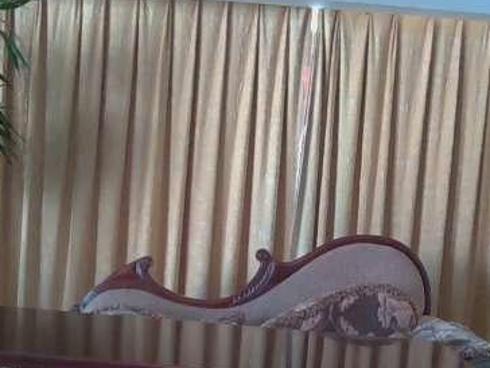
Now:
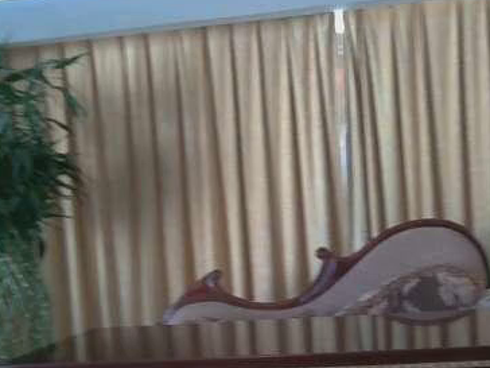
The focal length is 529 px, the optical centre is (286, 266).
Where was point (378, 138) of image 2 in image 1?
[337, 145]
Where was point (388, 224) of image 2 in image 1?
[334, 235]
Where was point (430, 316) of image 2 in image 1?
[363, 337]
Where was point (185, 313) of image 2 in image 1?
[106, 298]
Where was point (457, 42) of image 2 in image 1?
[429, 62]
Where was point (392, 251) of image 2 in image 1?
[335, 263]
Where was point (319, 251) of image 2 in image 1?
[260, 252]
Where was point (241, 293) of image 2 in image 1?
[172, 285]
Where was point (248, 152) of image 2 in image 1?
[200, 138]
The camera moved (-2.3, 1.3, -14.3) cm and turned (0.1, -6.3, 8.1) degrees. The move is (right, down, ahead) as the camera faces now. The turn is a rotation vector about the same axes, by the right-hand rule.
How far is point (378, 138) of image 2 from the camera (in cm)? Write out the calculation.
In image 1: (337, 145)
Lens distortion: small
With the camera's turn undone = (337, 145) rotated by (-0.1, 6.3, -8.1) degrees = (378, 134)
Parallax in y = 134 − 138 = -4 px, too small to triangulate
Depth by eye ≈ 316.0 cm
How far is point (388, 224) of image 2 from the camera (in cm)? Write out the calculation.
In image 1: (334, 235)
Lens distortion: small
With the camera's turn undone = (334, 235) rotated by (-0.1, 6.3, -8.1) degrees = (388, 225)
Parallax in y = 225 − 224 = 1 px, too small to triangulate
Depth by eye ≈ 317.4 cm
